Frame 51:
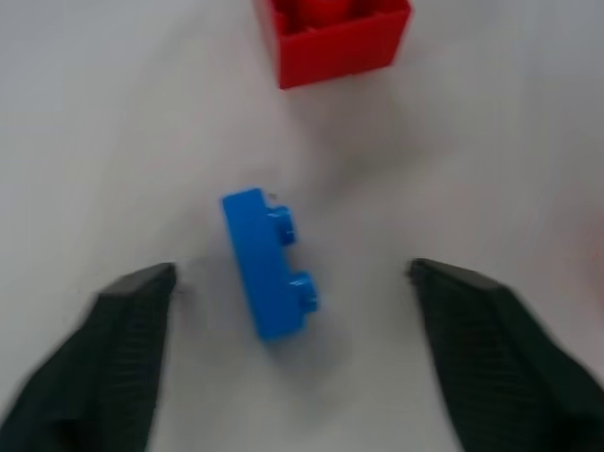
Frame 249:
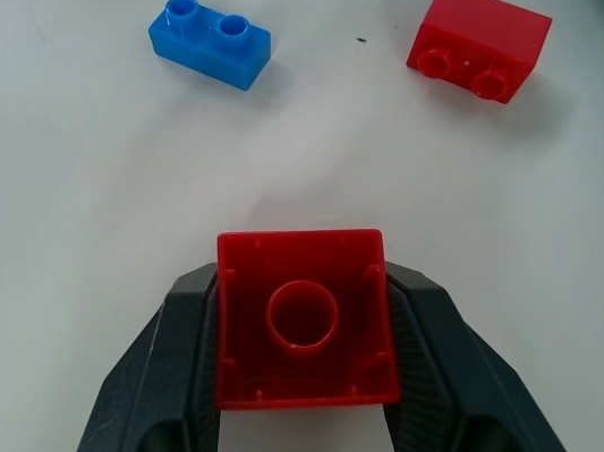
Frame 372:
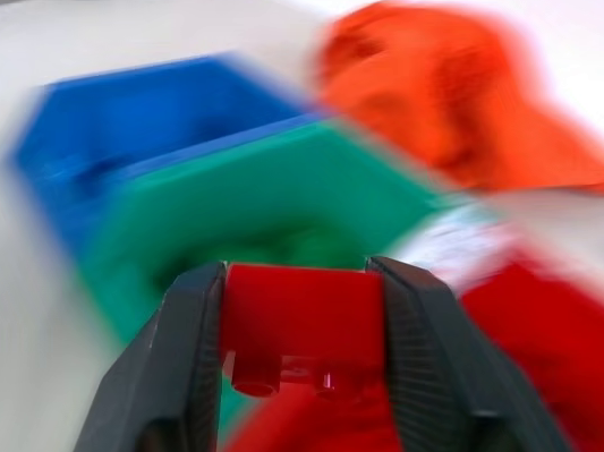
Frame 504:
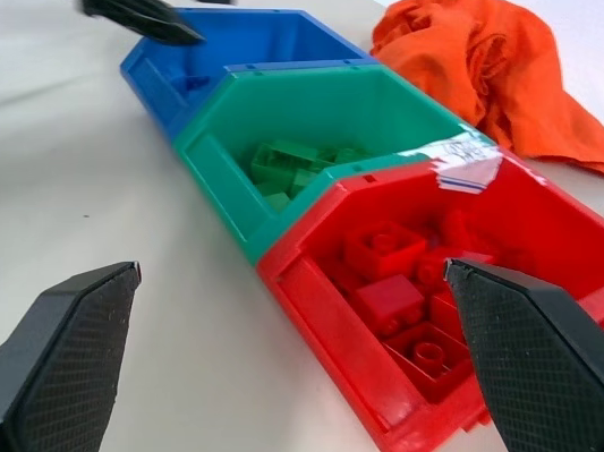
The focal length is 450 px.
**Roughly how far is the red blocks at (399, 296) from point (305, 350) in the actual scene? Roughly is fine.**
6 cm

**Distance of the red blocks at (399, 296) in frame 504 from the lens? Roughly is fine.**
22 cm

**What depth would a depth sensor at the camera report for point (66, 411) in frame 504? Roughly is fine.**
6 cm

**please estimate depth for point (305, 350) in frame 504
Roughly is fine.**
24 cm

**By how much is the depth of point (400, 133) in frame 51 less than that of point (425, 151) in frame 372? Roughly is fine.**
25 cm

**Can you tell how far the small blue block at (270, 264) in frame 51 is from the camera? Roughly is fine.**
9 cm

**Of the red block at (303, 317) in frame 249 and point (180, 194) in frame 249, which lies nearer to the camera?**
the red block at (303, 317) in frame 249

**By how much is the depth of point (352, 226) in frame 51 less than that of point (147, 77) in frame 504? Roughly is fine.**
23 cm

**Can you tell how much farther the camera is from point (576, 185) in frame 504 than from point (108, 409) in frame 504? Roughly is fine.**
39 cm

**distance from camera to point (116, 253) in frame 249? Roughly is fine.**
11 cm

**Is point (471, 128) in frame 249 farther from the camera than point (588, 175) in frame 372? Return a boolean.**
false

